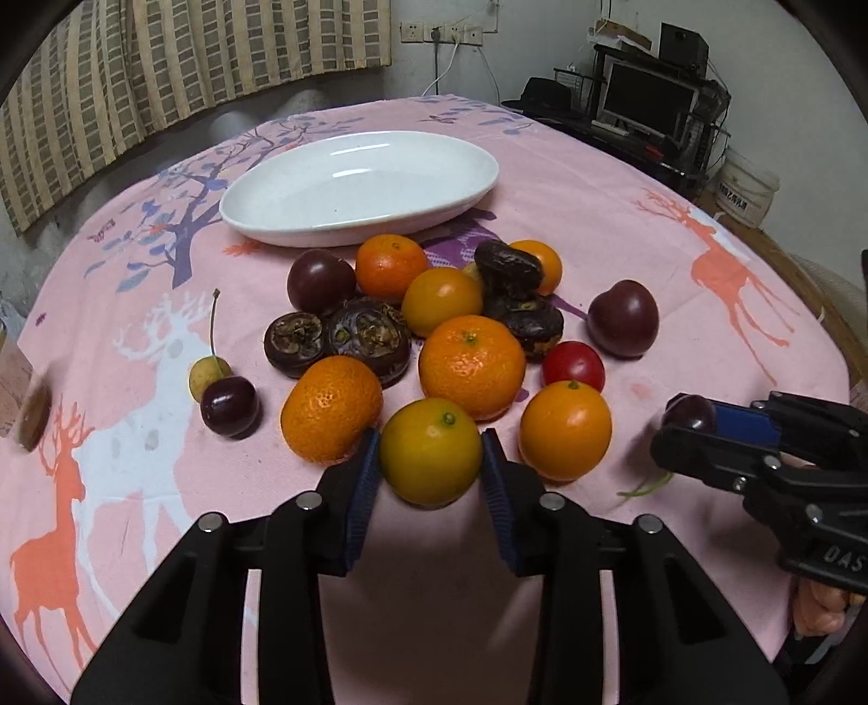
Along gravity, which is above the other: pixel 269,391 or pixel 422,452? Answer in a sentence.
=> It's pixel 422,452.
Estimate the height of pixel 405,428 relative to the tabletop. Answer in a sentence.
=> It's 1.3 inches up.
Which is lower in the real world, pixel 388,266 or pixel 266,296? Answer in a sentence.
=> It's pixel 266,296.
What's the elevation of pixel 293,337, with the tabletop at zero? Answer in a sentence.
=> Its height is 0.6 inches.
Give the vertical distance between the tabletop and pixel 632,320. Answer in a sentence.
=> Its height is 1.0 inches.
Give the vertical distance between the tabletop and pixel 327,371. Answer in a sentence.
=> It's 1.3 inches up.
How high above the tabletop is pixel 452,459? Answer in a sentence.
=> It's 1.2 inches up.
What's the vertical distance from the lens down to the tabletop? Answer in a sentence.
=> The camera is at 5.2 inches.
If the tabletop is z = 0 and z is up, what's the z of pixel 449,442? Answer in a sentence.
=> Its height is 1.3 inches.
